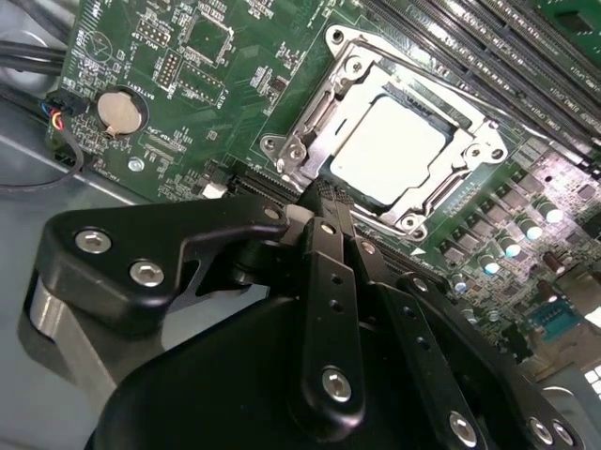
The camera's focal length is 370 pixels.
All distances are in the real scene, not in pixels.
* **range the point at (317, 102) to the point at (550, 288):** 17.2cm
* **viewer distance to the point at (93, 329):** 6.7cm
* **depth reading for the point at (306, 292):** 8.4cm
* **the point at (550, 288) observed depth:** 21.4cm
* **closer to camera (the point at (82, 166) vs the point at (146, 307)):** The point at (146, 307)
